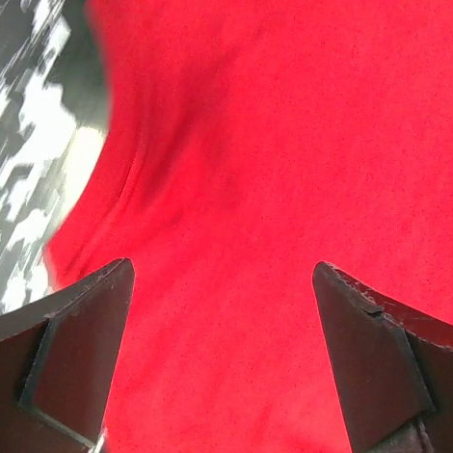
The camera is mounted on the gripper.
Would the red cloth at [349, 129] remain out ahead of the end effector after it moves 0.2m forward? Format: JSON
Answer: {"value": false}
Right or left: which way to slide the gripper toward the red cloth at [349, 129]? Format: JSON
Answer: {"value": "right"}
